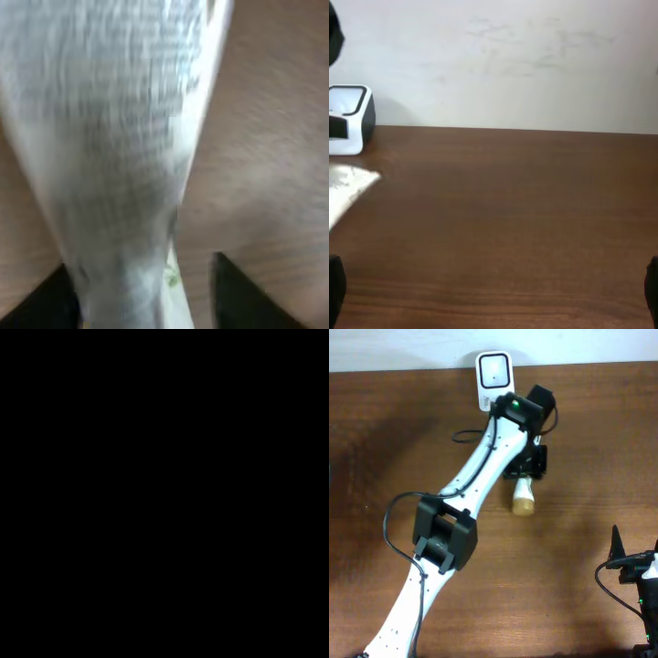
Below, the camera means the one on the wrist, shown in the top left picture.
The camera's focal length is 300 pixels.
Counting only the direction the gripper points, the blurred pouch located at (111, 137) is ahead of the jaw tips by 0.9 cm.
